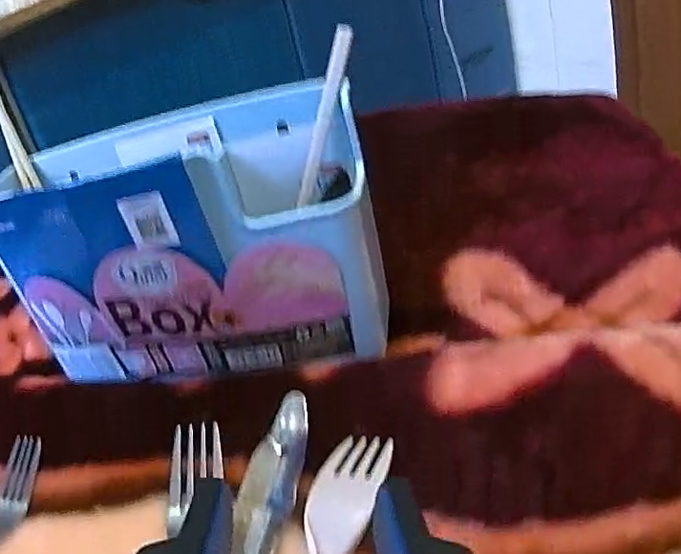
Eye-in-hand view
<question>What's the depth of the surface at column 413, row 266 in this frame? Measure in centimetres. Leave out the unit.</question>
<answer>32.5</answer>
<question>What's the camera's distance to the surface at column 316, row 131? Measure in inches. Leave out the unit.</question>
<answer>10.1</answer>
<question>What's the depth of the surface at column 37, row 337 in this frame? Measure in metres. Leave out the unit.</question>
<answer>0.361</answer>
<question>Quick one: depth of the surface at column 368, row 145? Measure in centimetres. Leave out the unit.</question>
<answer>47.8</answer>
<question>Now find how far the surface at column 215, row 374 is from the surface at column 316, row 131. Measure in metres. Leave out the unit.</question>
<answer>0.126</answer>
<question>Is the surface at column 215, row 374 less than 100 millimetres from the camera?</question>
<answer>No</answer>
